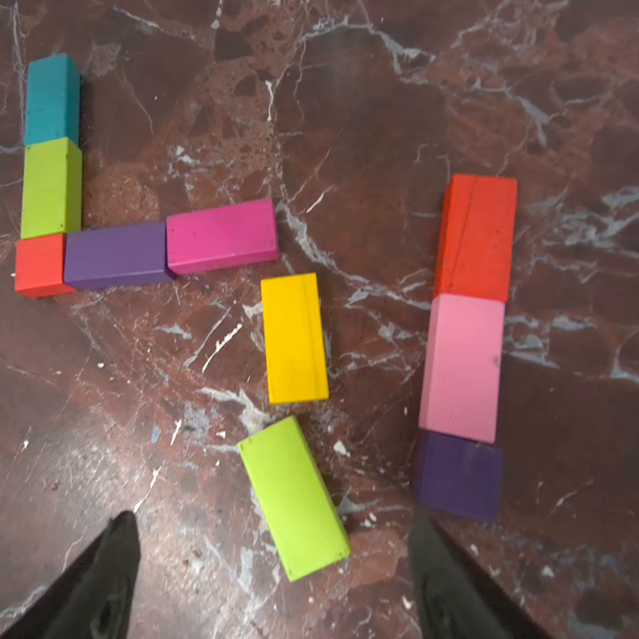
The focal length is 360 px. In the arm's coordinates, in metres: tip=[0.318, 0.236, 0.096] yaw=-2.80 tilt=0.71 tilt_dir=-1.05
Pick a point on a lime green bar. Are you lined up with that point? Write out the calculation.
Lime green bar: at (298, 509)
Where the gripper would land if lowered vertically: (296, 478)
Gap right in the picture ~ 0.001 m
Gap up in the picture ~ -0.012 m
Picture right, in the arm's axes = (cos(yaw), sin(yaw)) = (cos(-2.80), sin(-2.80)) = (-0.942, -0.335)
Picture up, in the arm's axes = (-sin(yaw), cos(yaw)) = (0.335, -0.942)
Move = gap right * picture right + gap up * picture up = 0.001 * (-0.942, -0.335) + (-0.012) * (0.335, -0.942) = (-0.005, 0.011) m
New position = tip + move = (0.318, 0.236) + (-0.005, 0.011) = (0.313, 0.247) m
Distance to move = sqrt((-0.005)**2 + 0.011**2) = 0.012 m
Lined up (within 0.02 m)? 0.012 < 0.02, so yes
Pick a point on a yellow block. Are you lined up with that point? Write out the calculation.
Yellow block: at (295, 347)
Where the gripper would land if lowered vertically: (296, 478)
Gap right in the picture ~ -0.001 m
Gap up in the picture ~ 0.058 m
Picture right, in the arm's axes = (cos(yaw), sin(yaw)) = (cos(-2.80), sin(-2.80)) = (-0.942, -0.335)
Picture up, in the arm's axes = (-sin(yaw), cos(yaw)) = (0.335, -0.942)
Move = gap right * picture right + gap up * picture up = -0.001 * (-0.942, -0.335) + 0.058 * (0.335, -0.942) = (0.020, -0.054) m
New position = tip + move = (0.318, 0.236) + (0.020, -0.054) = (0.338, 0.182) m
Distance to move = sqrt(0.020**2 + (-0.054)**2) = 0.058 m
Lined up (within 0.02 m)? 0.058 >= 0.02, so no
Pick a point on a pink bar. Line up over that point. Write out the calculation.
Pink bar: at (227, 236)
Where the gripper would land if lowered vertically: (296, 478)
Gap right in the picture ~ -0.037 m
Gap up in the picture ~ 0.114 m
Picture right, in the arm's axes = (cos(yaw), sin(yaw)) = (cos(-2.80), sin(-2.80)) = (-0.942, -0.335)
Picture up, in the arm's axes = (-sin(yaw), cos(yaw)) = (0.335, -0.942)
Move = gap right * picture right + gap up * picture up = -0.037 * (-0.942, -0.335) + 0.114 * (0.335, -0.942) = (0.073, -0.095) m
New position = tip + move = (0.318, 0.236) + (0.073, -0.095) = (0.391, 0.141) m
Distance to move = sqrt(0.073**2 + (-0.095)**2) = 0.120 m
Lined up before the move (within 0.02 m)? 0.120 >= 0.02, so no
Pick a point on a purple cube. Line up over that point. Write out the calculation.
Purple cube: at (117, 256)
Where the gripper would land if lowered vertically: (296, 478)
Gap right in the picture ~ -0.099 m
Gap up in the picture ~ 0.105 m
Picture right, in the arm's axes = (cos(yaw), sin(yaw)) = (cos(-2.80), sin(-2.80)) = (-0.942, -0.335)
Picture up, in the arm's axes = (-sin(yaw), cos(yaw)) = (0.335, -0.942)
Move = gap right * picture right + gap up * picture up = -0.099 * (-0.942, -0.335) + 0.105 * (0.335, -0.942) = (0.128, -0.066) m
New position = tip + move = (0.318, 0.236) + (0.128, -0.066) = (0.446, 0.170) m
Distance to move = sqrt(0.128**2 + (-0.066)**2) = 0.144 m
Lined up before the move (within 0.02 m)? 0.144 >= 0.02, so no
